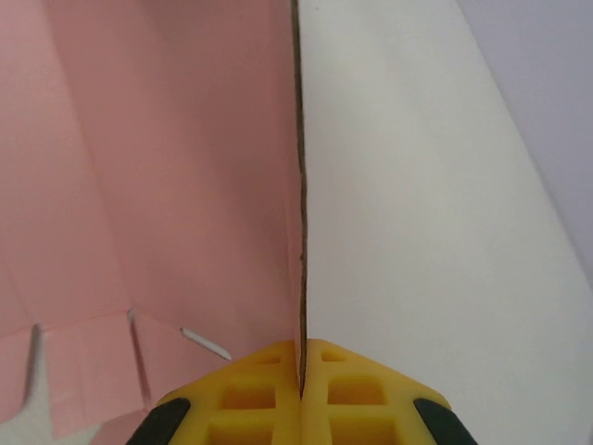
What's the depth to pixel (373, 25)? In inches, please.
12.9 in.

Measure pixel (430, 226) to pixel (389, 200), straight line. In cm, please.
5.2 cm.

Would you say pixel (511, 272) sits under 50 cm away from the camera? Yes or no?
Yes.

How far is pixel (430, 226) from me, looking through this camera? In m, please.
0.321 m.

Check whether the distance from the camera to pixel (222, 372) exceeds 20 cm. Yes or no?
No.

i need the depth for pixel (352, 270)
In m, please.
0.267 m.

